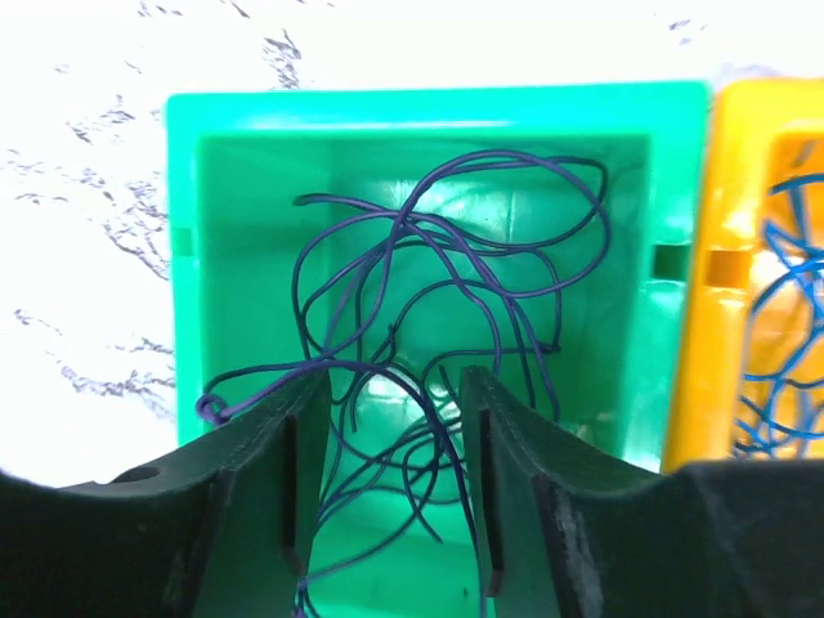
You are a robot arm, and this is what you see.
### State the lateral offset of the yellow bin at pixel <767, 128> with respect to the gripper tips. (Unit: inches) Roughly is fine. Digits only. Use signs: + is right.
3

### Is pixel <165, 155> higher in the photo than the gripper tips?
yes

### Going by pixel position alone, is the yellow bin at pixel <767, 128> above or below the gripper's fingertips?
above

